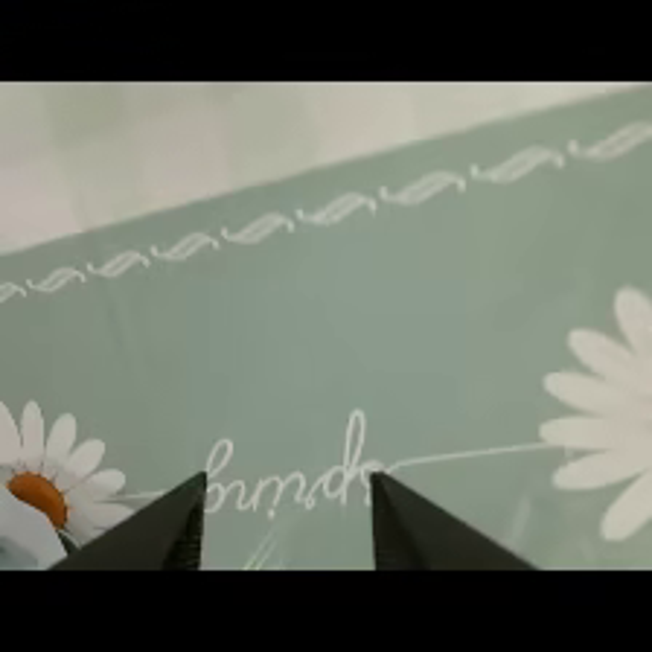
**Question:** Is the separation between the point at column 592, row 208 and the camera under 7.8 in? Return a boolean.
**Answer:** False

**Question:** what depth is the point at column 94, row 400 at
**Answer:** ~344 mm.

